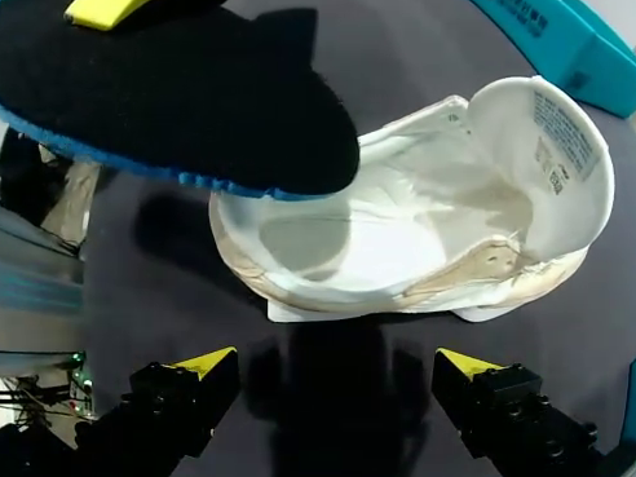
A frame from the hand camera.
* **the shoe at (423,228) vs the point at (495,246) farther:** the shoe at (423,228)
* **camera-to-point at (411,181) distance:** 16 cm
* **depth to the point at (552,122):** 6 cm
